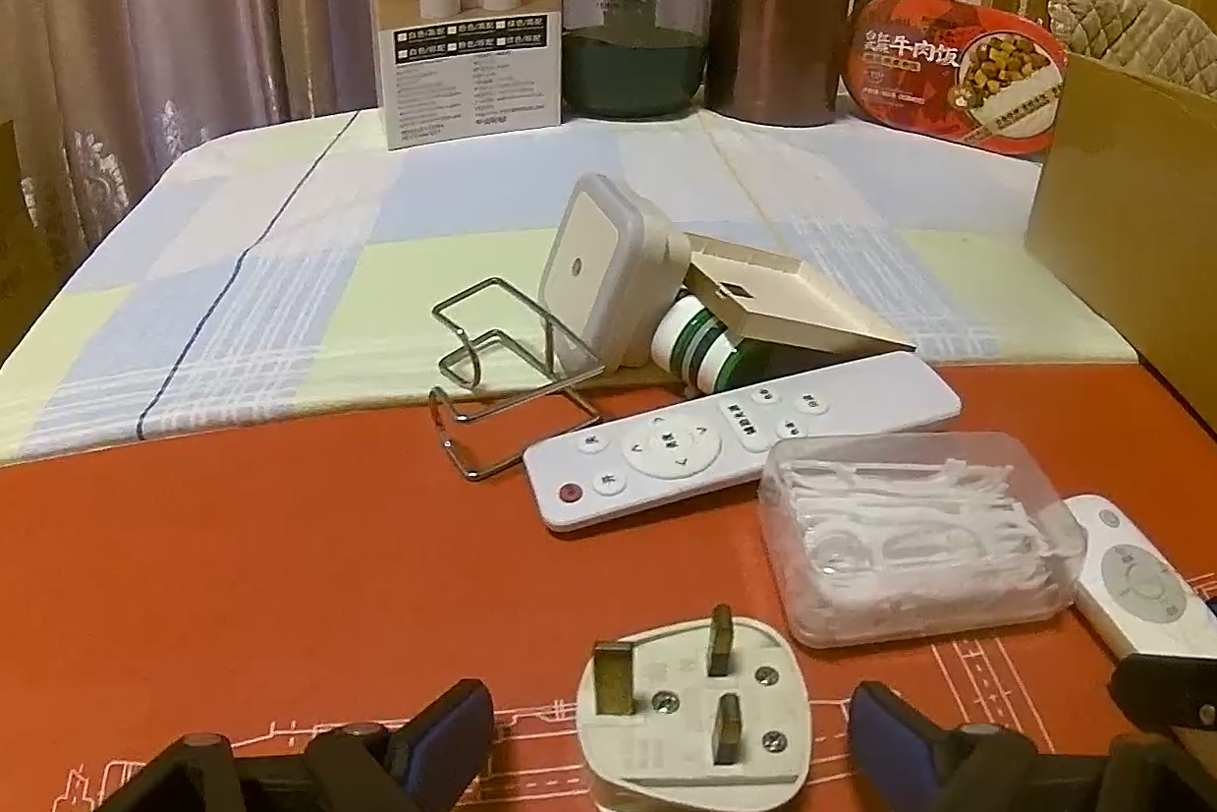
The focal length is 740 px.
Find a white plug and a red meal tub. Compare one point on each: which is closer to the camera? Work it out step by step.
White plug: pixel (692, 725), depth ≈ 15.0 cm
Red meal tub: pixel (957, 82), depth ≈ 50.7 cm
Depths: 15.0 < 50.7
Closer: white plug
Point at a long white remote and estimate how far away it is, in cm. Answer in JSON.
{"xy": [743, 440], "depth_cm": 22.6}
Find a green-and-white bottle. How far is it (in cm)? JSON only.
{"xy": [702, 352], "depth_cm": 24.8}
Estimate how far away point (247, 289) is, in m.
0.312
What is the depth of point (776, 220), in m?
0.380
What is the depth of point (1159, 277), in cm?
28.6
